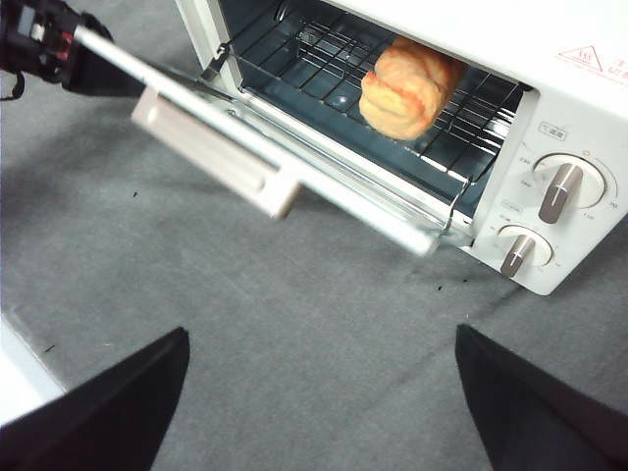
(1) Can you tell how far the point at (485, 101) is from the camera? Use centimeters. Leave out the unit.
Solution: 41.9
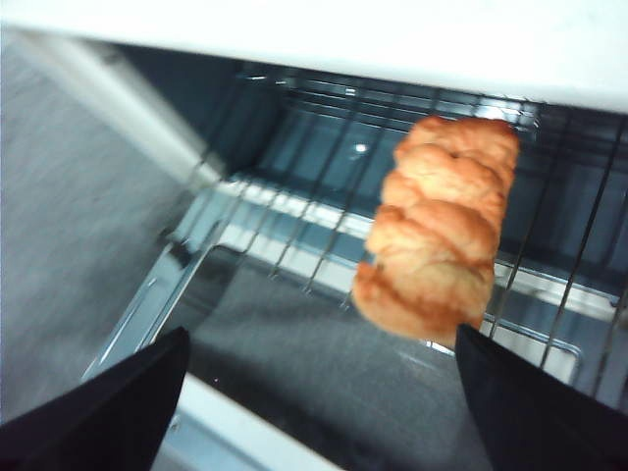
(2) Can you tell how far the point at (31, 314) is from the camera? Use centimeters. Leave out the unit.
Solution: 39.3
